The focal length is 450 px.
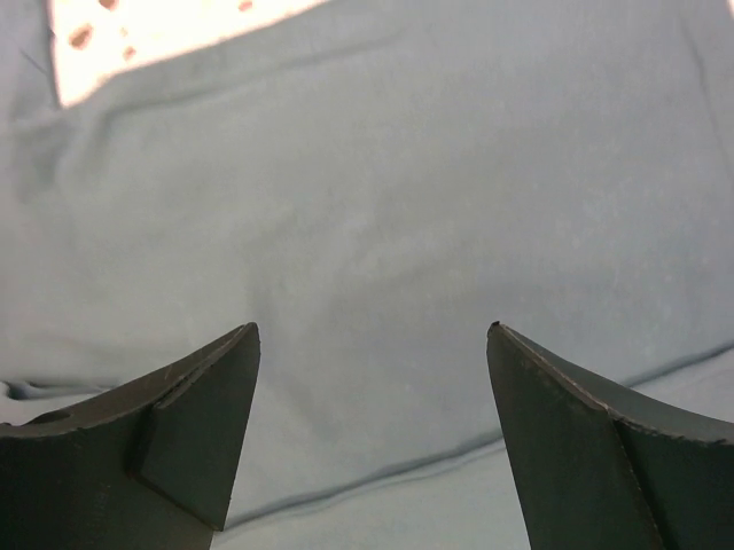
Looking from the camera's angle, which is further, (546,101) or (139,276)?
(139,276)

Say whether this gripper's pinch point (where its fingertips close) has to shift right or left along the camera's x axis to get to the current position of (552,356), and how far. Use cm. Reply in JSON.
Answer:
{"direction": "right", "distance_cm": 4.5}

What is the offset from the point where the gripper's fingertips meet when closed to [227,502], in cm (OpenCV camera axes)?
(-3.8, 4.0, -3.2)

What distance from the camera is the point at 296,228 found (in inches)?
10.41

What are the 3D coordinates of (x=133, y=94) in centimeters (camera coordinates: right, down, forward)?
(-15.1, -11.7, 27.7)

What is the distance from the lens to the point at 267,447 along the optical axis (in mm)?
270

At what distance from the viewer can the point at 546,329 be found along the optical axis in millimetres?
245

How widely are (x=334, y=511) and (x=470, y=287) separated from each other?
15.4 centimetres

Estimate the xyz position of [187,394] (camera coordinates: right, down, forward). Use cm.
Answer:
(-3.9, 2.3, 9.2)

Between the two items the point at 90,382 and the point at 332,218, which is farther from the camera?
the point at 90,382

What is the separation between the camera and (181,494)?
0.09 meters

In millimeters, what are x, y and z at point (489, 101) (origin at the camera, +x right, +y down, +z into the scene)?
(62, -100, 247)

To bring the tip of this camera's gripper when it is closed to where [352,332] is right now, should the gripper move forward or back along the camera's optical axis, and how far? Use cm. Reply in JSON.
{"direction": "forward", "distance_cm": 11.1}

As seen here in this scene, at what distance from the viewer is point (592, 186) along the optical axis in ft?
0.79

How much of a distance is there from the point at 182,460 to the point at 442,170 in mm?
204

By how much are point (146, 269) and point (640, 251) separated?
28.6 centimetres

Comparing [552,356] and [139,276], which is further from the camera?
[139,276]

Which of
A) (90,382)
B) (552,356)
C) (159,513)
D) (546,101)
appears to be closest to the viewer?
(159,513)

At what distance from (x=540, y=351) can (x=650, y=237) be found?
16.4 cm

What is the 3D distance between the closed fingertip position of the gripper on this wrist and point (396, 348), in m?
0.11

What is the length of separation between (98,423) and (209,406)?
37 millimetres

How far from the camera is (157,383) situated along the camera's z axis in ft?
0.31

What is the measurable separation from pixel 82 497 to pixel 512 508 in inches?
9.53

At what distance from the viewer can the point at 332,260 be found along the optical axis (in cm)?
26.2

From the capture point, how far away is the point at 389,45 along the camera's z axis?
0.835ft

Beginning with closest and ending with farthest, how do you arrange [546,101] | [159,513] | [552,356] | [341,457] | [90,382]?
[159,513], [552,356], [546,101], [341,457], [90,382]

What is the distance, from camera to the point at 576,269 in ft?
0.80
